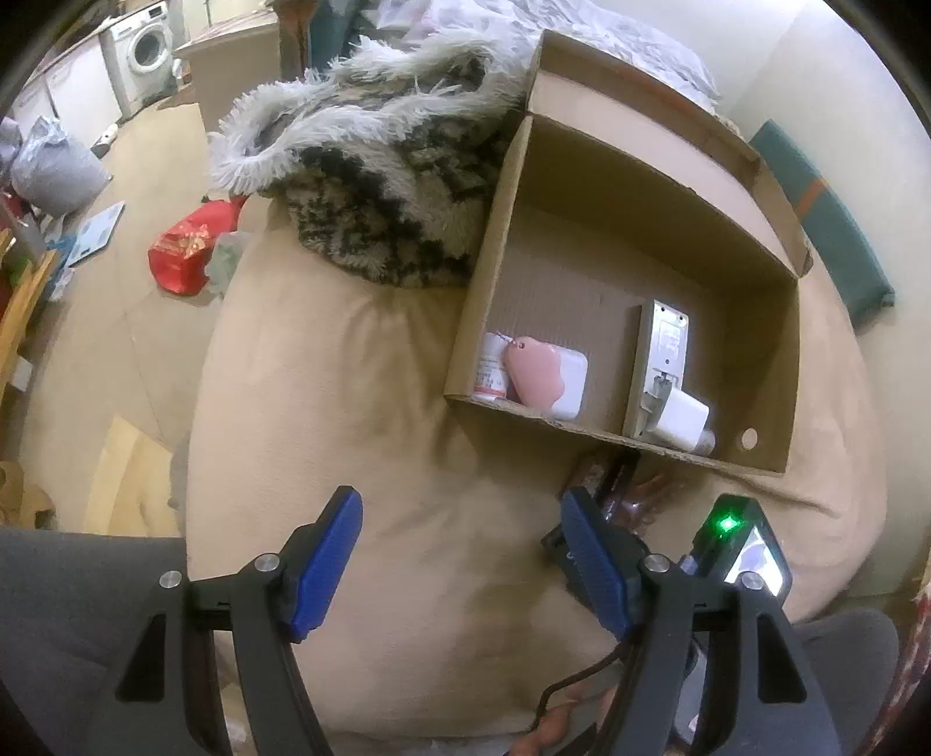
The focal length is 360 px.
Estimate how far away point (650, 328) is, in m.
0.269
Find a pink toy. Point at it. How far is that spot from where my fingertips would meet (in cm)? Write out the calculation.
Where the fingertips would meet: at (461, 488), depth: about 13.1 cm
Pink toy: at (531, 360), depth: about 23.6 cm
Forward = object depth - fingertip depth = 23.6 - 13.1 = 10.5 cm
Right of the fingertips: about 4.6 cm
Down from the fingertips: about -5.7 cm
Total distance = sqrt(forward^2 + right^2 + down^2) = sqrt(10.5^2 + 4.6^2 + (-5.7)^2) = 12.8 cm
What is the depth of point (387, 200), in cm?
22.4
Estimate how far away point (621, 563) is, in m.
0.070
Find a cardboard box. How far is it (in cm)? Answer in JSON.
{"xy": [628, 198], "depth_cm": 22.1}
